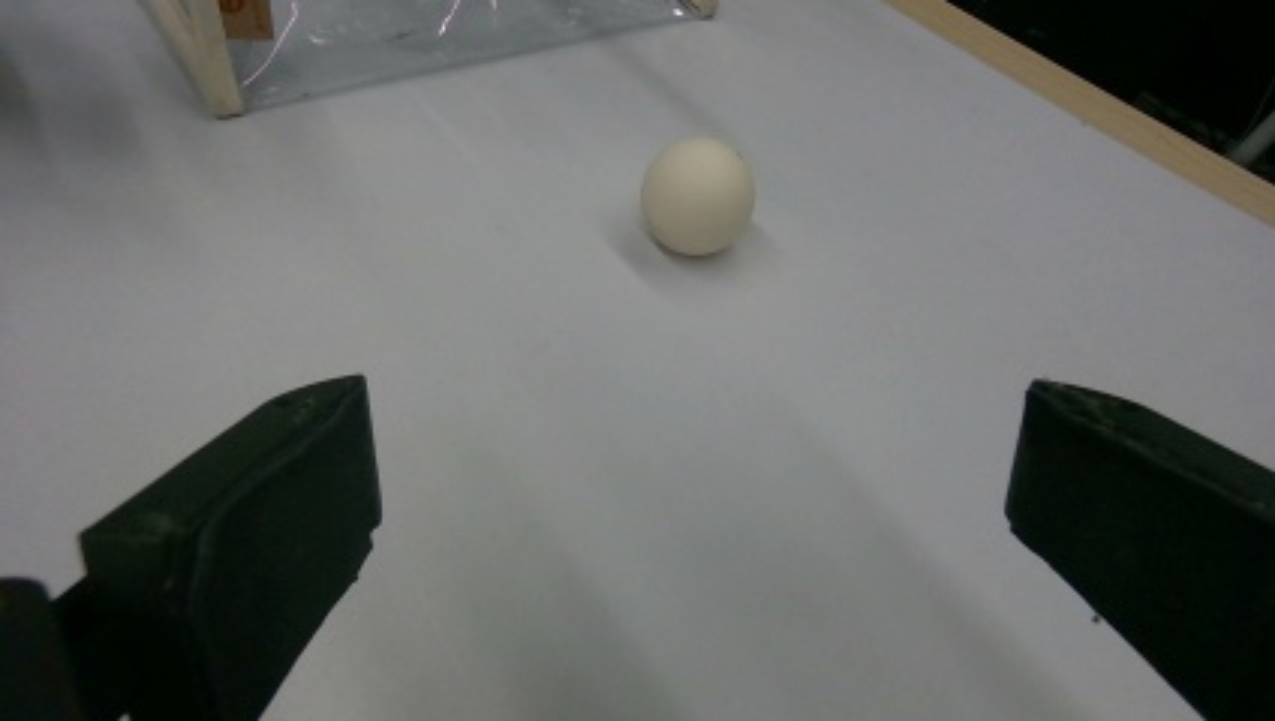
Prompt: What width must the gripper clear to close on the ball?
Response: 3.8 cm, roughly.

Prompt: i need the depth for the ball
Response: About 21.3 cm from the camera.

